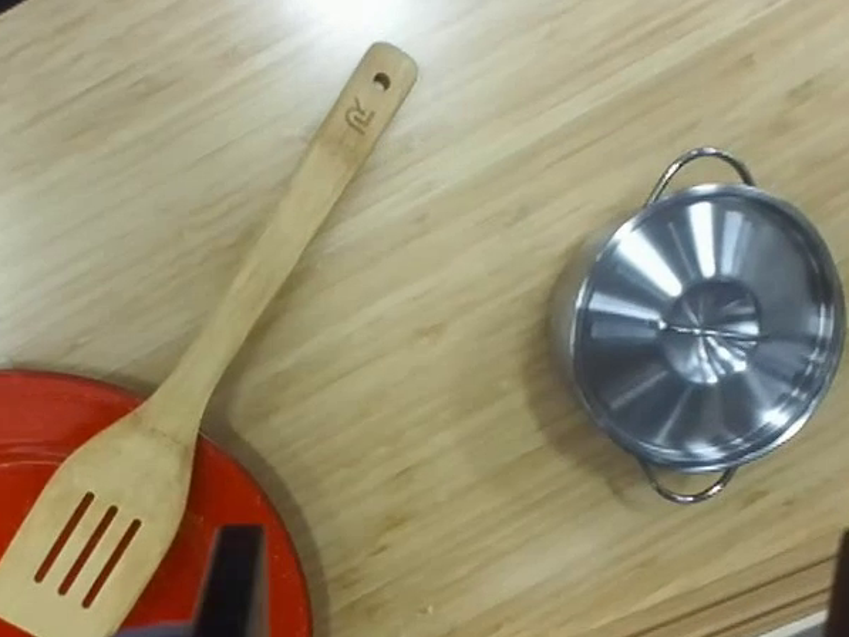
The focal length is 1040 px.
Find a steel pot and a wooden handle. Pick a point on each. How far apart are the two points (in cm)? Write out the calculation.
Steel pot: pixel (700, 295), depth ≈ 43.2 cm
Wooden handle: pixel (378, 86), depth ≈ 45.3 cm
Gap in the image plane ≈ 16.2 cm
Depth gap = 45.3 - 43.2 = 2.1 cm
Distance = √(gap in the image plane² + depth gap²) = √(16.2² + 2.1²) = 16.3 cm
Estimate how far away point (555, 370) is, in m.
0.490
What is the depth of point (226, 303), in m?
0.445
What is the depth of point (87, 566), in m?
0.452
